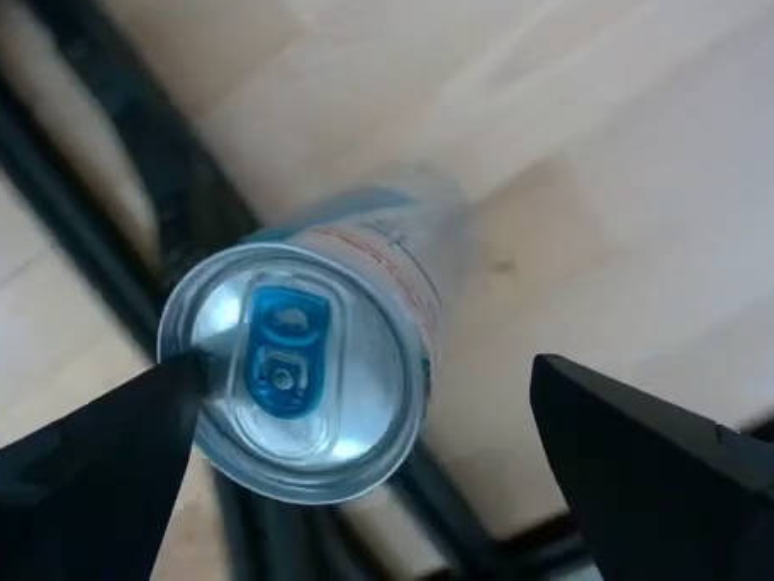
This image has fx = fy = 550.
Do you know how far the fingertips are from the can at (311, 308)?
~19 millimeters
